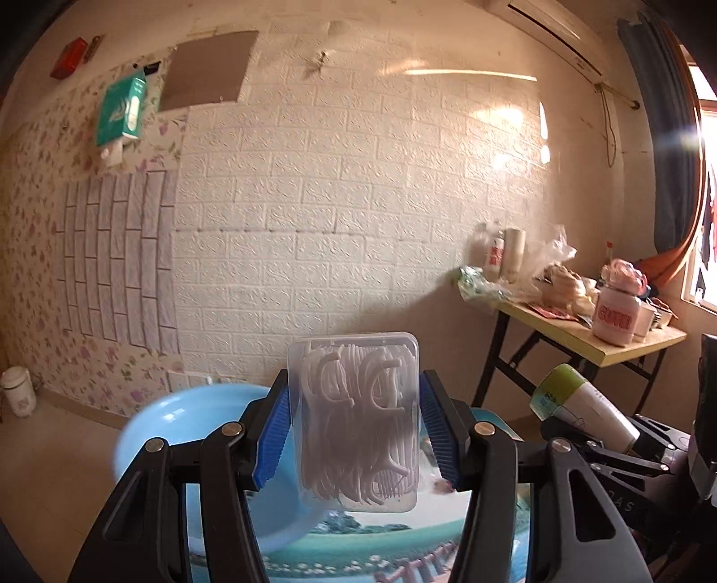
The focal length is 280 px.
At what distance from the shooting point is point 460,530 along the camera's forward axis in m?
0.228

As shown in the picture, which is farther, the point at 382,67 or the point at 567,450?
the point at 382,67

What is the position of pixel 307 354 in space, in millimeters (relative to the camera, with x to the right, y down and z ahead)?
(-19, 19, 102)

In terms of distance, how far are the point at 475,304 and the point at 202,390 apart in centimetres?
63.3

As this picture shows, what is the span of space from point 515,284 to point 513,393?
64.2 cm

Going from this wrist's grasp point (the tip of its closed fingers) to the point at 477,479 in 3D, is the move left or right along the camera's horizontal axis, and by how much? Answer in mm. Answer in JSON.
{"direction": "right", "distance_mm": 32}

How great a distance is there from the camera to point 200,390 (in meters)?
0.317

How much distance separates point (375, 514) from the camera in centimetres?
25.9

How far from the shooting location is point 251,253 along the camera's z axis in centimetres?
73.8

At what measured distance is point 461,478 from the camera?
0.059 meters

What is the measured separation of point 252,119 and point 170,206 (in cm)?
35.6

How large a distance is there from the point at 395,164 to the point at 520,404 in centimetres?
120.3

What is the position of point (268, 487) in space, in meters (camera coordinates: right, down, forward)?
(-0.113, 0.231, 0.280)

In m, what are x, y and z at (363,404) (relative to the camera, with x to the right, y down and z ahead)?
(0.002, 0.037, 0.096)

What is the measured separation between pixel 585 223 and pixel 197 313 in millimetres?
1611

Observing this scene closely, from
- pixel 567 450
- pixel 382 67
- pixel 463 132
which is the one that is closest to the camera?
pixel 567 450

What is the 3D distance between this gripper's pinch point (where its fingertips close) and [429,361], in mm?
860

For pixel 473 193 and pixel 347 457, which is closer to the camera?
pixel 347 457

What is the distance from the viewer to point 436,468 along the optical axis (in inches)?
13.34

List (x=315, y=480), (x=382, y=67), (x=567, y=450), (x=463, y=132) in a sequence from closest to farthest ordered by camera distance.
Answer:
1. (x=567, y=450)
2. (x=315, y=480)
3. (x=382, y=67)
4. (x=463, y=132)

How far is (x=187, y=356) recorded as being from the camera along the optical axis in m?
0.783

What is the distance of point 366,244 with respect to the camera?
78.9cm

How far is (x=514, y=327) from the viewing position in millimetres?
892

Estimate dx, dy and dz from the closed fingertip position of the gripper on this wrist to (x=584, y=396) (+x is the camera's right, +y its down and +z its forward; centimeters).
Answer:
(16.2, 3.1, 0.8)

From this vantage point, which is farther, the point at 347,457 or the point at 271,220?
the point at 271,220

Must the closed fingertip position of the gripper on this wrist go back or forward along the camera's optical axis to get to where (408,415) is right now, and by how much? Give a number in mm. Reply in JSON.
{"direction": "back", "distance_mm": 33}

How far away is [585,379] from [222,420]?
1.353 feet
